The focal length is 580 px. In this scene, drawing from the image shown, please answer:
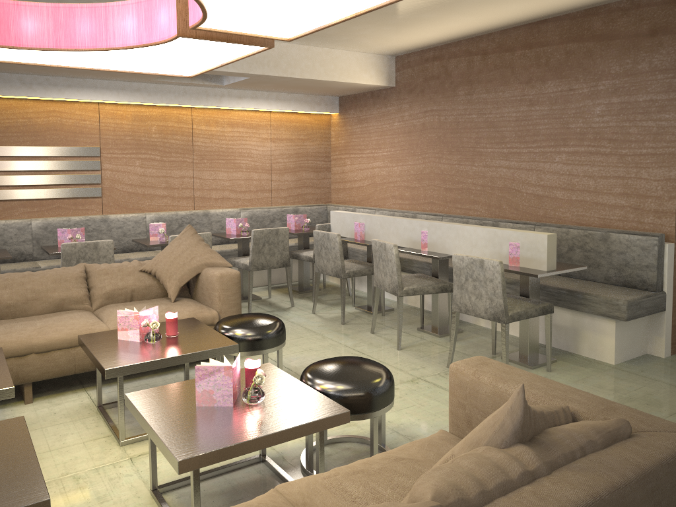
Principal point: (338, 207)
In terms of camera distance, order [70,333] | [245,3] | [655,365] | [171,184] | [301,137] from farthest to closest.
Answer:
[301,137] > [171,184] > [655,365] > [70,333] > [245,3]

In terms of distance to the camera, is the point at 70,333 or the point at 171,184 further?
the point at 171,184

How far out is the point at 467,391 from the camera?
1.99m

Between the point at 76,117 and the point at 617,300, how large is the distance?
5.03 metres

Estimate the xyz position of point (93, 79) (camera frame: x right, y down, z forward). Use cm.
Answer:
(-237, -124, 565)

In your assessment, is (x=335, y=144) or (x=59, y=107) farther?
(x=335, y=144)

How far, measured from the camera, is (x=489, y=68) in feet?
17.2

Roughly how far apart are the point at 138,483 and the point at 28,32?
213cm

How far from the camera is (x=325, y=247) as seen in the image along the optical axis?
198 inches

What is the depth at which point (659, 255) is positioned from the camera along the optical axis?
3913 mm

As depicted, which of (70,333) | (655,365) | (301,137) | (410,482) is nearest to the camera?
(410,482)

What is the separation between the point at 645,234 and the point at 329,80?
3230 mm

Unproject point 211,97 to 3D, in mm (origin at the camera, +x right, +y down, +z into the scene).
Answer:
(-1370, -1194, 6326)

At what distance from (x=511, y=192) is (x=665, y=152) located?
4.42 feet

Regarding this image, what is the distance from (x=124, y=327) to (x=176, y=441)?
4.26 feet

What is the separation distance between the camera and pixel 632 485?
1304mm

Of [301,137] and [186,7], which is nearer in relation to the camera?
[186,7]

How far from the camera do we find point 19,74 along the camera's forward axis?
5.30 meters

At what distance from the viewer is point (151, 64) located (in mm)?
3292

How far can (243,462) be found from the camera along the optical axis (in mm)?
2578

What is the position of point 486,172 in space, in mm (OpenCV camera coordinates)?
(1353, -319, 5330)

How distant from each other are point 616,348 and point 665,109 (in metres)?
1.65

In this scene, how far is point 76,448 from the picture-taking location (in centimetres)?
276
